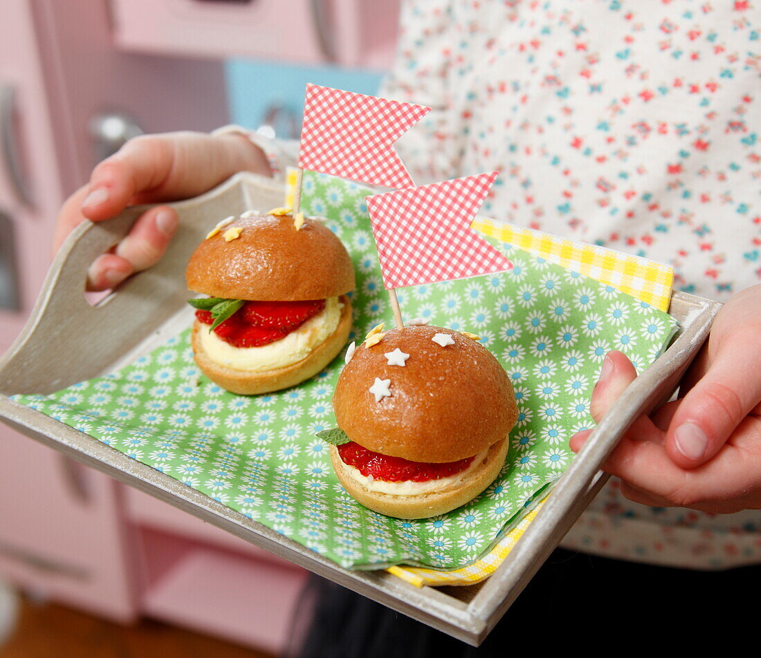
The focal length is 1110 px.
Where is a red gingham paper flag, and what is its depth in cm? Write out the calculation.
Pixel: (432, 232)
Opposite edges: (376, 240), (472, 229)
Size in the image = sqrt((472 - 376)**2 + (240 - 229)**2) = 97 px
Actual size ~ 3.6 cm
Distance = focal length * actual size / size in the image = 1110 * 3.6 / 97 = 41.2 cm
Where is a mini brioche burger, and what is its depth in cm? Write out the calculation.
Pixel: (420, 421)
Opposite edges: (379, 511), (459, 332)
Size in the image = sqrt((459 - 379)**2 + (511 - 332)**2) = 196 px
Actual size ~ 7.2 cm
Distance = focal length * actual size / size in the image = 1110 * 7.2 / 196 = 40.8 cm
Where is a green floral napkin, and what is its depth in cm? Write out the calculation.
Pixel: (286, 423)
Opposite edges: (21, 400), (669, 336)
Size in the image = sqrt((669 - 21)**2 + (400 - 336)**2) = 651 px
Actual size ~ 26.2 cm
Distance = focal length * actual size / size in the image = 1110 * 26.2 / 651 = 44.7 cm
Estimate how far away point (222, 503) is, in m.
0.392
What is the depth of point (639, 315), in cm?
43.4
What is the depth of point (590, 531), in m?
0.503
